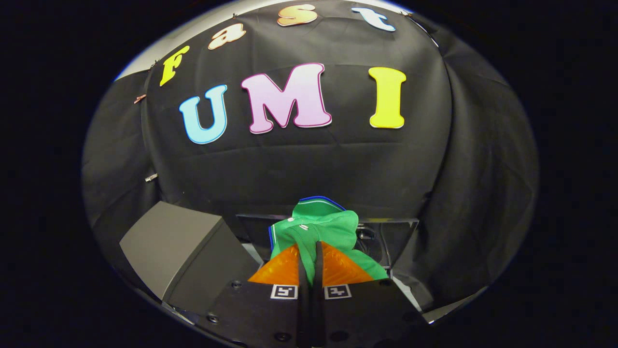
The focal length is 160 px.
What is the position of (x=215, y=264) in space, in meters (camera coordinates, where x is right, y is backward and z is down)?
(-0.235, -0.274, 0.231)

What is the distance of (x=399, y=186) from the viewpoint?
0.746 metres

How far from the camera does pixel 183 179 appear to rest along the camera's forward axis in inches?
33.35

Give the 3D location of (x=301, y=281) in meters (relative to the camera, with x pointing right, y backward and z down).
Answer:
(-0.007, -0.079, 0.071)

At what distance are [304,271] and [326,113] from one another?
63.8 centimetres

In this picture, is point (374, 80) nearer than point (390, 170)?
Yes

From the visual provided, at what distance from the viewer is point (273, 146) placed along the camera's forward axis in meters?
0.702

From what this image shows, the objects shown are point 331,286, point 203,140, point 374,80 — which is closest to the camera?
point 331,286

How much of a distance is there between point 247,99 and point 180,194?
0.979 m

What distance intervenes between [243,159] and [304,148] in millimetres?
329

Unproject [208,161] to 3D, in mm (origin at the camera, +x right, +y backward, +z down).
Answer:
(-594, -760, -126)

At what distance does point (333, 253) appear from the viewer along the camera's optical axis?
0.117 metres

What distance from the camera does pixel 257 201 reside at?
88.1 centimetres

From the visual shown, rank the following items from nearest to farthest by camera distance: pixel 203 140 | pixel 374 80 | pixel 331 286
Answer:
pixel 331 286, pixel 374 80, pixel 203 140

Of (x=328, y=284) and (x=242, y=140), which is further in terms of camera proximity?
(x=242, y=140)

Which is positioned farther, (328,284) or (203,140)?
(203,140)

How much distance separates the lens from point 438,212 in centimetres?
66.4

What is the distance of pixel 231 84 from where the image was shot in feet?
1.772

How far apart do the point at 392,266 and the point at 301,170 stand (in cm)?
59.3

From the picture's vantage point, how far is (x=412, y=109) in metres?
0.529

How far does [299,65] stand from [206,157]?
72.6cm

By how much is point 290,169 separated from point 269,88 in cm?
44.7

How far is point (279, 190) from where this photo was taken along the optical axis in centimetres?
82.2
